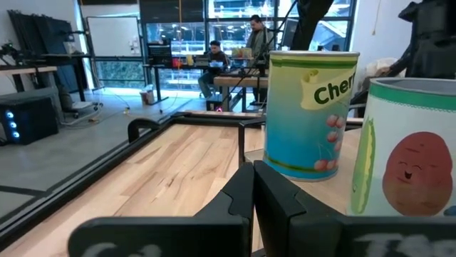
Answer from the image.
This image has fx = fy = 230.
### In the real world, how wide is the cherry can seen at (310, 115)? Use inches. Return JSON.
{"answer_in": 2.4}

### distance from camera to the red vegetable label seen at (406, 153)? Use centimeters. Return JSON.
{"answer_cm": 10.4}

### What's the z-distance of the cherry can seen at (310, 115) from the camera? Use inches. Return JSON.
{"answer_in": 6.7}

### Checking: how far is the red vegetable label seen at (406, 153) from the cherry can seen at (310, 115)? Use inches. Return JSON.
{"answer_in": 2.9}

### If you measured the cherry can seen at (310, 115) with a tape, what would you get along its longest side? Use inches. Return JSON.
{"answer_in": 3.8}

